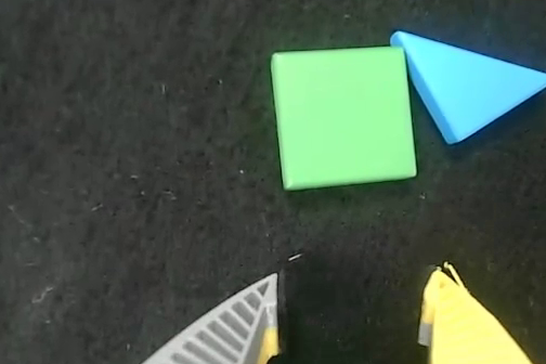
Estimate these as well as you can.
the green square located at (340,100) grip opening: 3.7 cm
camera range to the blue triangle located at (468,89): 13.9 cm
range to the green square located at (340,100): 13.3 cm
